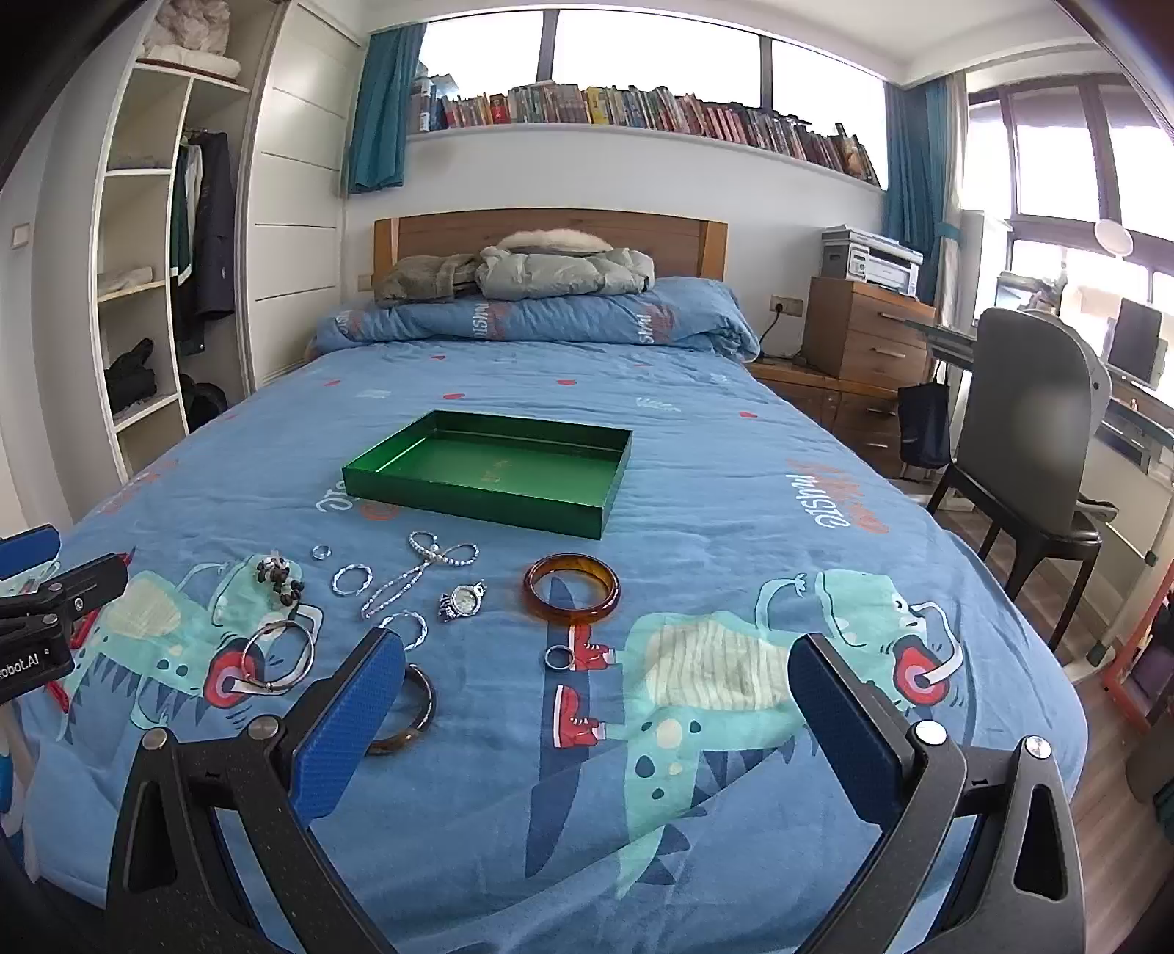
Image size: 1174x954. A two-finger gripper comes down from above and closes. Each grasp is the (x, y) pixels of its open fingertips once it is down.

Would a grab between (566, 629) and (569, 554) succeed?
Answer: Yes

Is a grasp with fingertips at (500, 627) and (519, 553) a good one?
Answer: No

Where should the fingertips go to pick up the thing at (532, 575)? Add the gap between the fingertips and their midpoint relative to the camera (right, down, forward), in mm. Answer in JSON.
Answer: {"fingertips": [[515, 587], [627, 589]], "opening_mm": 90, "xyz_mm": [-21, 70, 358]}

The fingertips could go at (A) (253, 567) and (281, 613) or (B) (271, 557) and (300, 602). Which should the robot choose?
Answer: B

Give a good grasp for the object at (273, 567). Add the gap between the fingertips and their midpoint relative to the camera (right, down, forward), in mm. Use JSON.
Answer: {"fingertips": [[247, 589], [303, 565]], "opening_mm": 63, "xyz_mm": [-297, 70, 336]}

